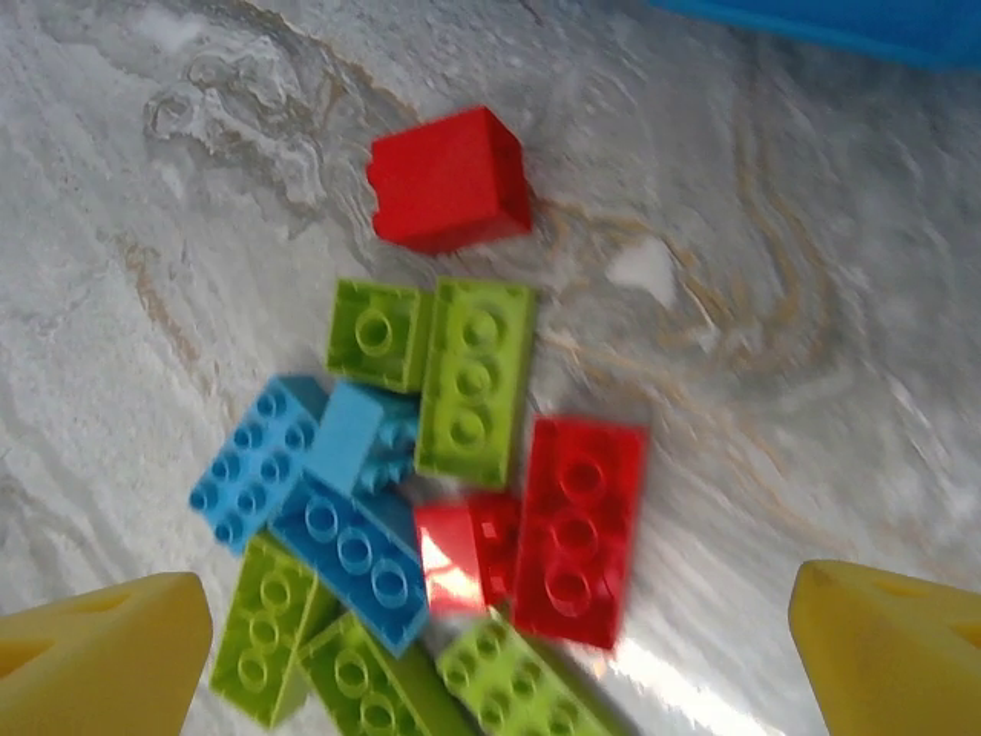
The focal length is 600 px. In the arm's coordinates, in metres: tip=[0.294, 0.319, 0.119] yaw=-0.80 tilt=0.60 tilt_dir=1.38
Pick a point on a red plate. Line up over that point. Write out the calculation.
Red plate: pixel (580, 529)
Spot straight below the gripper: (603, 504)
Gap right in the picture ≈ -0.008 m
Gap up in the picture ≈ -0.008 m
Picture right, in the arm's axes = (cos(yaw), sin(yaw)) = (cos(-0.80), sin(-0.80)) = (0.697, -0.717)
Picture up, in the arm's axes = (-sin(yaw), cos(yaw)) = (0.717, 0.697)
Move = gap right · picture right + gap up · picture up = -0.008 · (0.697, -0.717) + (-0.008) · (0.717, 0.697) = (-0.011, 0.000) m
Target = tip + move = (0.294, 0.319) + (-0.011, 0.000) = (0.283, 0.319) m
Length of the move = √((-0.011)² + 0.000²) = 0.011 m
Lined up to begin with (within 0.02 m)? 0.011 < 0.02, so yes
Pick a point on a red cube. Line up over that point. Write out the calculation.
Red cube: pixel (449, 180)
Spot straight below the gripper: (603, 504)
Gap right in the picture ≈ -0.040 m
Gap up in the picture ≈ 0.093 m
Picture right, in the arm's axes = (cos(yaw), sin(yaw)) = (cos(-0.80), sin(-0.80)) = (0.697, -0.717)
Picture up, in the arm's axes = (-sin(yaw), cos(yaw)) = (0.717, 0.697)
Move = gap right · picture right + gap up · picture up = -0.040 · (0.697, -0.717) + 0.093 · (0.717, 0.697) = (0.039, 0.094) m
Target = tip + move = (0.294, 0.319) + (0.039, 0.094) = (0.333, 0.413) m
Length of the move = √(0.039² + 0.094²) = 0.102 m
Lined up to begin with (within 0.02 m)? 0.102 ≥ 0.02, so no
